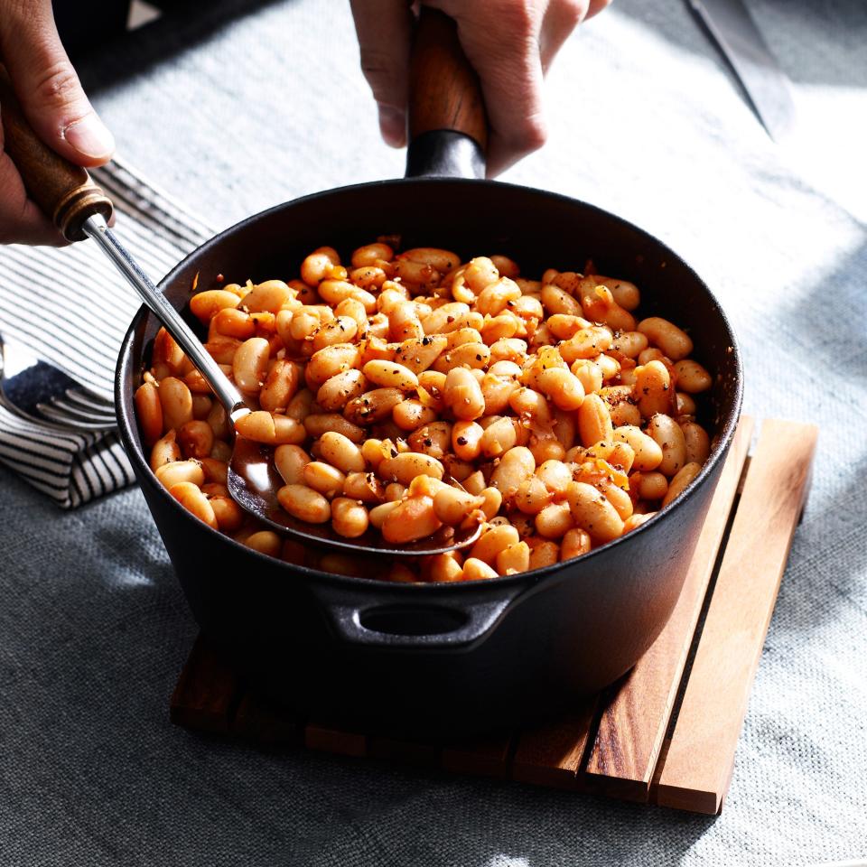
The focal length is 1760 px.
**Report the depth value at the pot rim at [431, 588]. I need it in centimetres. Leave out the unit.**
48.4

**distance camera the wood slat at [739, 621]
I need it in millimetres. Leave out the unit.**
598

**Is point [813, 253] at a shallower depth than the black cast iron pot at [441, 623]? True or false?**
false

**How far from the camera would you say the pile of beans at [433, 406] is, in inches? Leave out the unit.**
22.0

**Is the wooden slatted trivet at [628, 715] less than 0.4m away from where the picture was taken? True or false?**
false

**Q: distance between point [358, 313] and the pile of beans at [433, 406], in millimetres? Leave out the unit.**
50

